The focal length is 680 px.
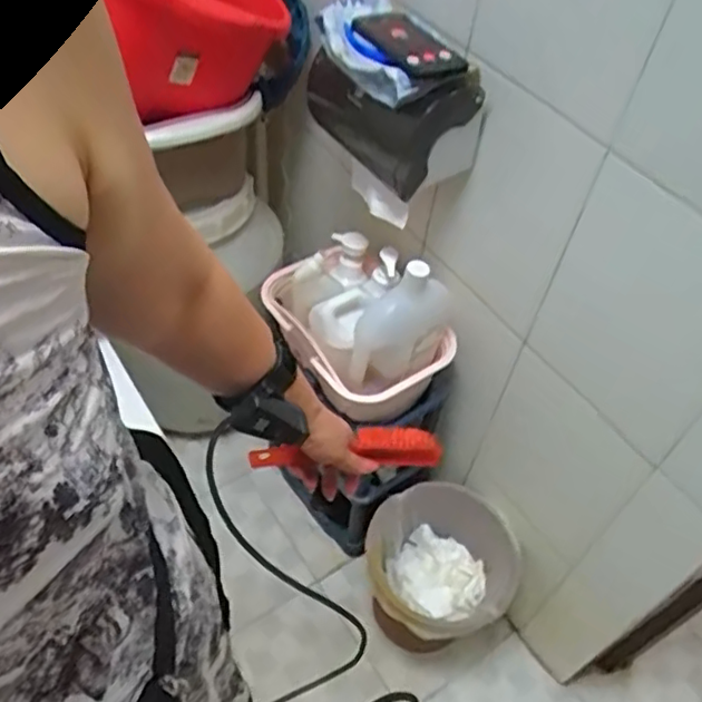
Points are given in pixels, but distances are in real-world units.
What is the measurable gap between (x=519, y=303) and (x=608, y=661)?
31.60 inches

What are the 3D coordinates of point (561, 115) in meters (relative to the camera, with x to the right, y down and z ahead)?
(0.236, -0.265, 0.765)

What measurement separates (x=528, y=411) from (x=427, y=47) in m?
0.532

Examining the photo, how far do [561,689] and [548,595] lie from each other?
0.817 feet

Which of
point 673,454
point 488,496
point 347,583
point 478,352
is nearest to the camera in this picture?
point 673,454

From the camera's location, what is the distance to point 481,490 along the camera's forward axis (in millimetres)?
1189

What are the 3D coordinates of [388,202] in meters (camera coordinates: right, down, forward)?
(0.050, -0.201, 0.920)

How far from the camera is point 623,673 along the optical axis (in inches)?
51.20

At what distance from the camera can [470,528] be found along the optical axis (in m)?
1.238

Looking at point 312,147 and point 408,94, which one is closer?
point 408,94

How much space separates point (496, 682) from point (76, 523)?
1273 millimetres

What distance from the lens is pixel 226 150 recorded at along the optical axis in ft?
3.894

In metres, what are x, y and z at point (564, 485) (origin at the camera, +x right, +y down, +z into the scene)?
(0.318, 0.200, 1.014)

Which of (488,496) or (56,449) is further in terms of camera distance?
(488,496)

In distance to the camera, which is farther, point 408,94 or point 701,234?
point 408,94

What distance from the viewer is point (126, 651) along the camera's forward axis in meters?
0.376

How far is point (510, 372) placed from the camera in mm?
1029

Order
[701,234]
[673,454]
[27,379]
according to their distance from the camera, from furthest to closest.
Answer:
[673,454], [701,234], [27,379]

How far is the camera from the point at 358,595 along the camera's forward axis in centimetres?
135.4

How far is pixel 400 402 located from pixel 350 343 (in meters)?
0.119

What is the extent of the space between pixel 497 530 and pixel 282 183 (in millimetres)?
787

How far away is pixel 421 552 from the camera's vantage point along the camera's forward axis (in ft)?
4.208

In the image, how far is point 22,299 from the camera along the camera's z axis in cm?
23.6
